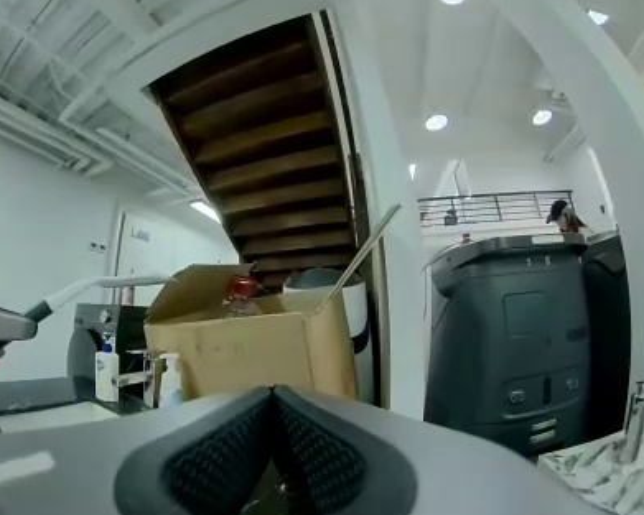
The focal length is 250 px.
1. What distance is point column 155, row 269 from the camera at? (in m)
2.77 meters
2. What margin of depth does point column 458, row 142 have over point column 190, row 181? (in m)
2.69 meters
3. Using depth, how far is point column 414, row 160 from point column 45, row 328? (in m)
6.94 meters
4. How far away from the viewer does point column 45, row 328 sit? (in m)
1.36 meters
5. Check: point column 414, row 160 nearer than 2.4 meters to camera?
no
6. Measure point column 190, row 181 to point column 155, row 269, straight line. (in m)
1.24 meters
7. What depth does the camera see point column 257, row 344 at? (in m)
0.49 meters
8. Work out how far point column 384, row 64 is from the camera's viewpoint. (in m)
3.47 meters
